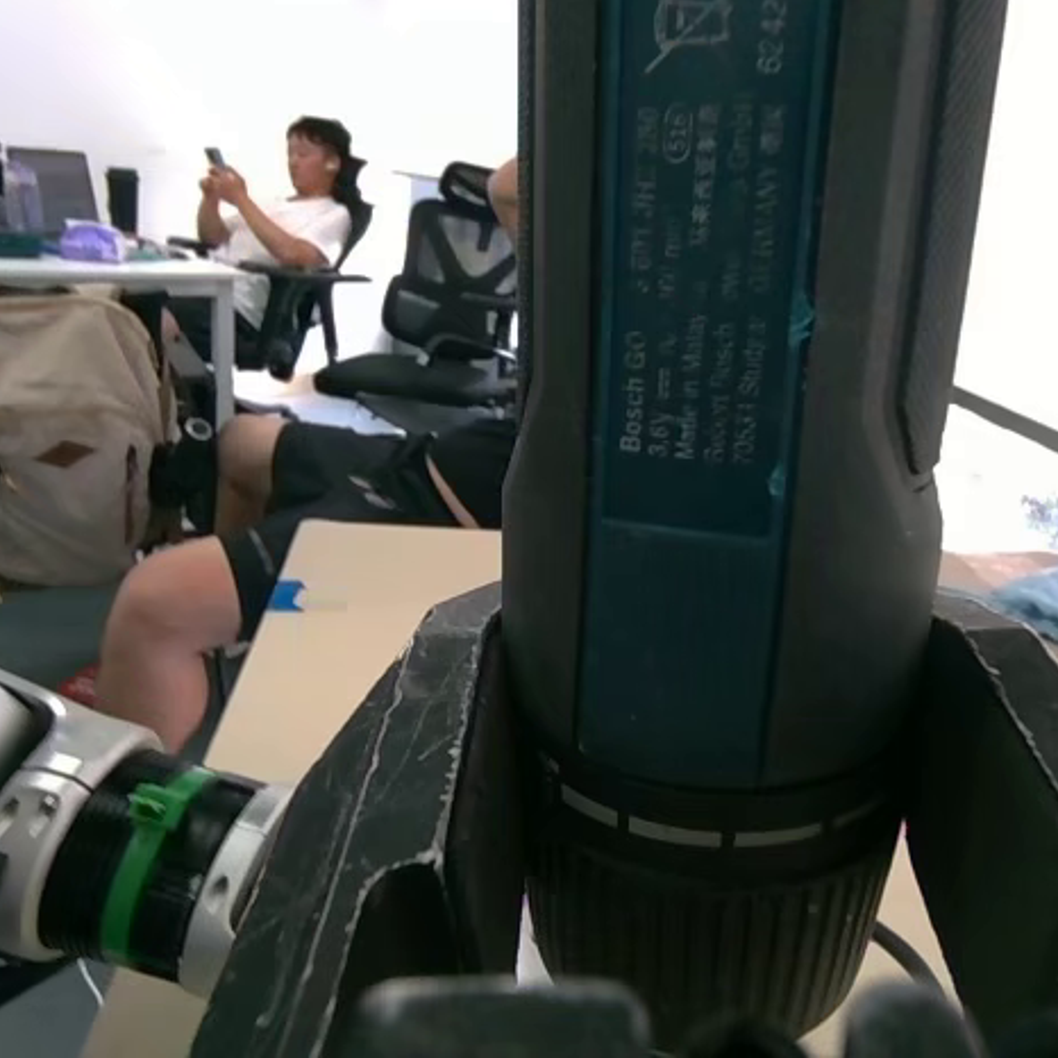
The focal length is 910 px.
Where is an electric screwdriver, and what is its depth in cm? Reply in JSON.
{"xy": [757, 139], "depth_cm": 5.8}
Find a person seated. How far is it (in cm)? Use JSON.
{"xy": [196, 598], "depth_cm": 107.2}
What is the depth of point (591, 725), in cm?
7.3
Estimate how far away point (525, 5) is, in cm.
6.4
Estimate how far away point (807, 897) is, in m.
0.077
